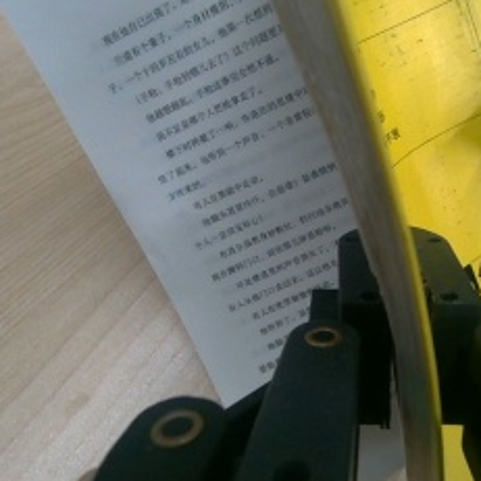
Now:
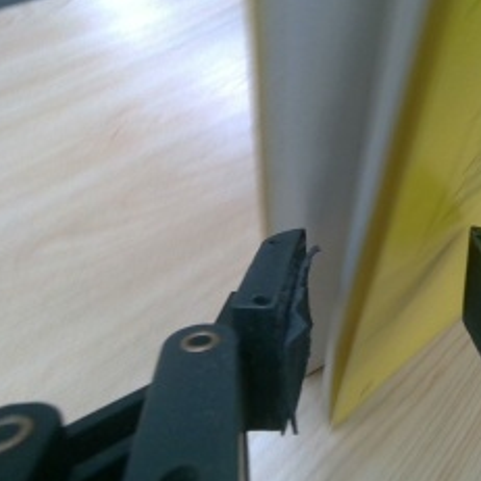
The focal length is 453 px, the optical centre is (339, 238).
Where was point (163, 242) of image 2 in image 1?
[3, 195]
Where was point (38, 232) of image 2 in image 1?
out of view
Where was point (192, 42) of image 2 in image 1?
out of view
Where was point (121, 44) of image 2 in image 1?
out of view
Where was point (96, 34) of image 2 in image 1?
out of view
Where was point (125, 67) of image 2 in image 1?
out of view
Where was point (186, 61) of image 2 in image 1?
out of view
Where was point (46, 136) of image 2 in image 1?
out of view
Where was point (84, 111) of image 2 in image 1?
out of view
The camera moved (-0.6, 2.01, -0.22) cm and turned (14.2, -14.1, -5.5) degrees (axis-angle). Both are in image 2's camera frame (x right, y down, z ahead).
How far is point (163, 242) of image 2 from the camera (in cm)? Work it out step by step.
Same point in image 1: (3, 195)
Lens distortion: too large to triangulate
Estimated depth ≈ 22.8 cm
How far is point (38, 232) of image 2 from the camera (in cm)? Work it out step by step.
Same point in image 1: out of view, so can't triangulate
Estimated depth ≈ 22.6 cm
